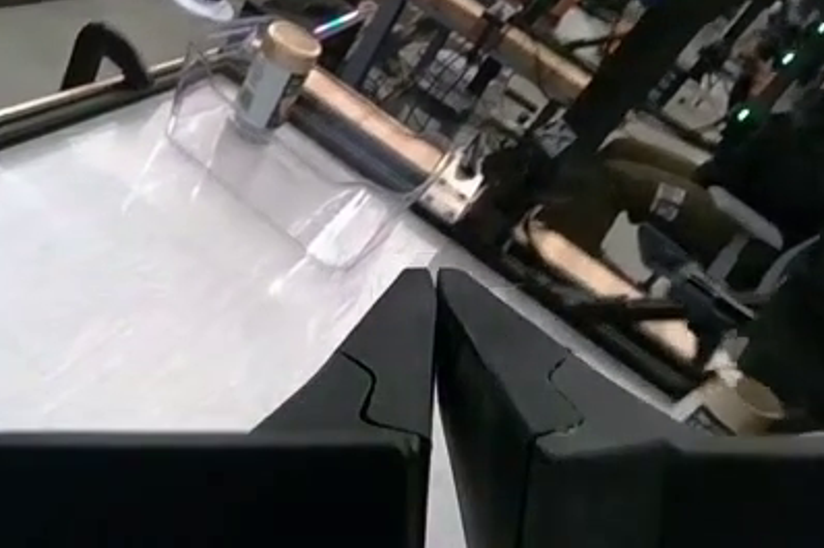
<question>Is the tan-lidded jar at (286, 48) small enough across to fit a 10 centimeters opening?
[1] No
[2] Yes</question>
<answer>2</answer>
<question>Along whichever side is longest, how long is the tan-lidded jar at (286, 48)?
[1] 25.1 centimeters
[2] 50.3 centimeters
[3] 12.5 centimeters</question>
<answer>3</answer>
